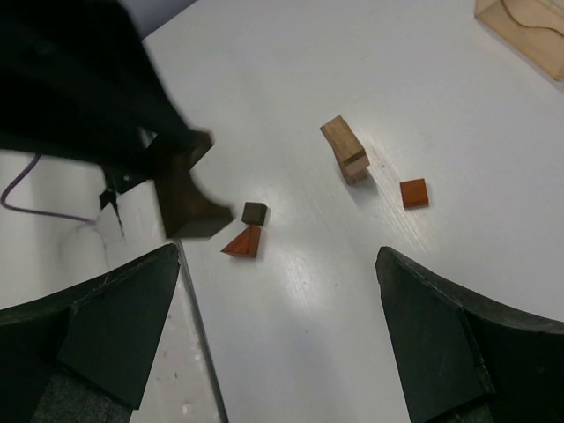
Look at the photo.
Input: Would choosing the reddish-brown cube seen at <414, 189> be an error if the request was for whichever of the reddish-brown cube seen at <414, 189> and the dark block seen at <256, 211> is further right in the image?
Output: No
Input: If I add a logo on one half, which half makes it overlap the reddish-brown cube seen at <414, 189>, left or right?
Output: Right
